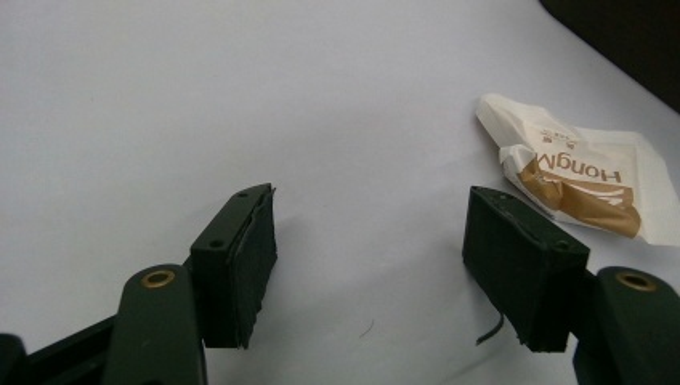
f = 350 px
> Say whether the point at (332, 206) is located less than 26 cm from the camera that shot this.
yes
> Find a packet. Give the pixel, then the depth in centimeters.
(586, 182), 11 cm
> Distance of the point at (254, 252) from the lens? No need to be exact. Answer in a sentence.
The camera is separated from the point at (254, 252) by 8 cm.
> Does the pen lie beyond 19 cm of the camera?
No pen in view, so I can't say.
